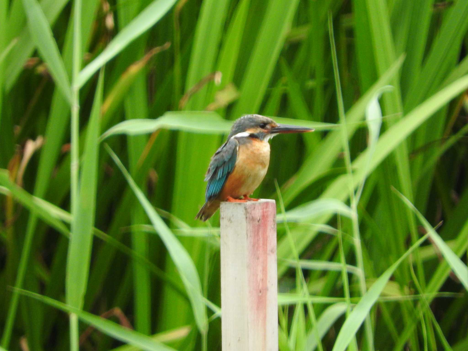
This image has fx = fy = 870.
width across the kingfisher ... 5.4 centimeters.
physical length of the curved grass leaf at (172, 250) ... 16.7 centimeters.
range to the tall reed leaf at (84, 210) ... 73.3 centimeters.
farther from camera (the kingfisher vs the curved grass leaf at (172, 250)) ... The kingfisher.
